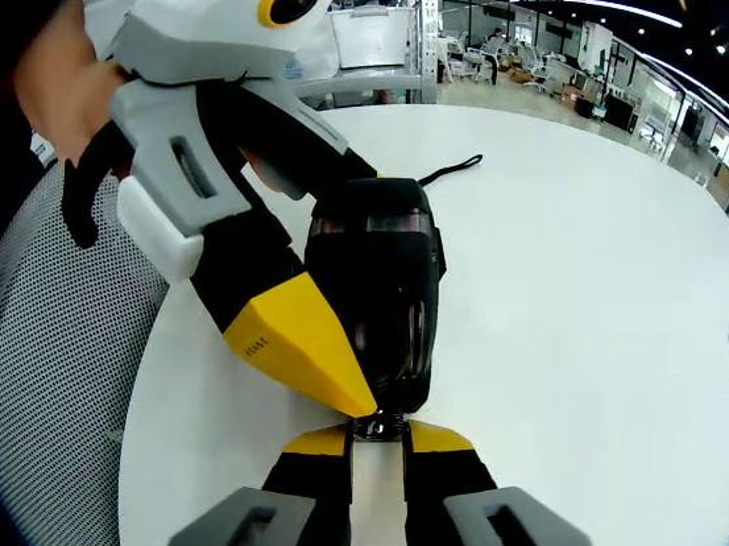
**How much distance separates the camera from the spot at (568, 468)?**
~0.087 m

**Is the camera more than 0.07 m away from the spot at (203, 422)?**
yes

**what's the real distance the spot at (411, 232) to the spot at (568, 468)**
~0.144 m

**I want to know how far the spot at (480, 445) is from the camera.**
~0.107 m

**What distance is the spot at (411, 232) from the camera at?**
~0.087 m

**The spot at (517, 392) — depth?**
~0.121 m

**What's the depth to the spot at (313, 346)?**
~0.069 m

